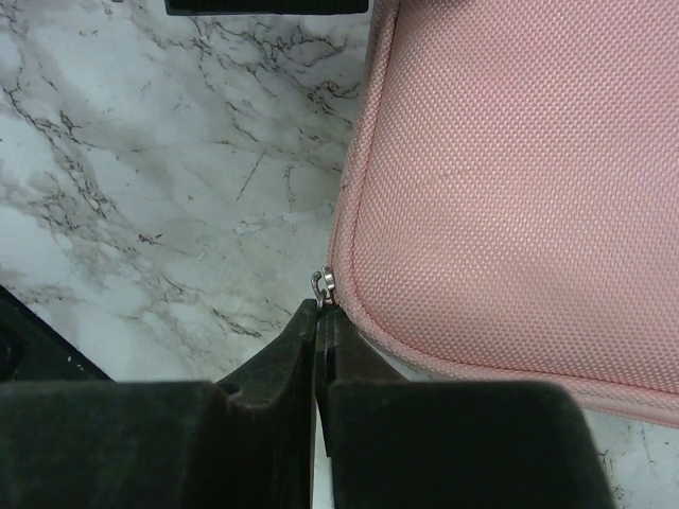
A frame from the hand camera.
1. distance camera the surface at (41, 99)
24.6 centimetres
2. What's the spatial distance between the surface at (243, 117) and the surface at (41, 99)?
12.7 centimetres
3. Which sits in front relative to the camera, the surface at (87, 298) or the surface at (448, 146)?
the surface at (448, 146)
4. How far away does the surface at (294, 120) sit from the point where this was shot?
22.6 centimetres
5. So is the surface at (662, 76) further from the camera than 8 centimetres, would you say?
yes
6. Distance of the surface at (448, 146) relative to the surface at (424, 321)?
6.6 centimetres
